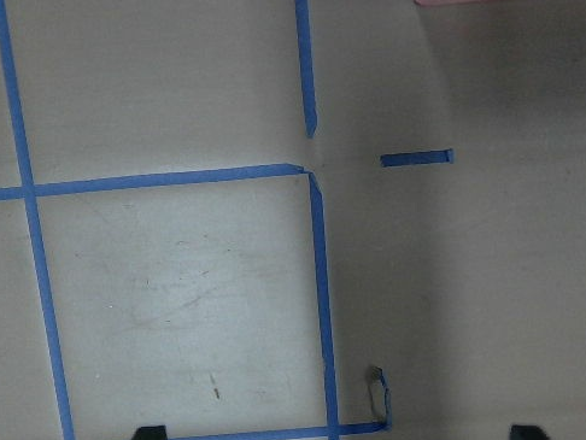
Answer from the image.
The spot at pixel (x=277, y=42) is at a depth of 0.452 m.
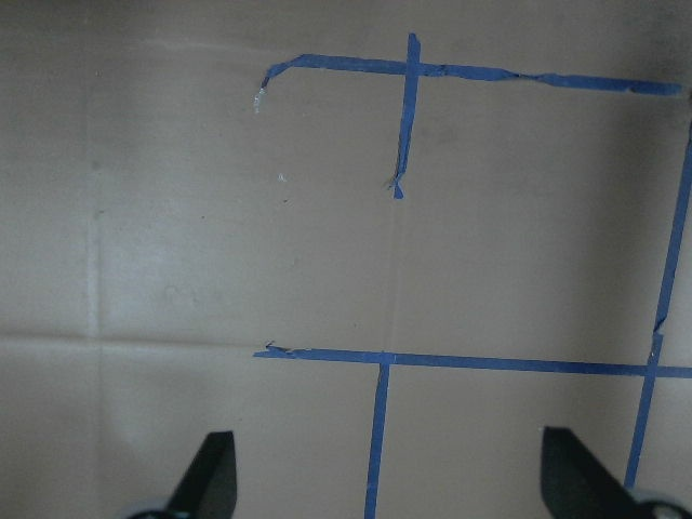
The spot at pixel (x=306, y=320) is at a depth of 0.429 m.
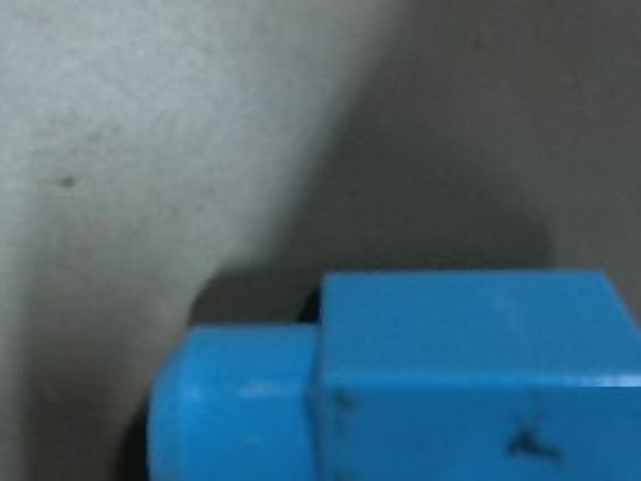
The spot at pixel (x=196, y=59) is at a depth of 0.134 m.
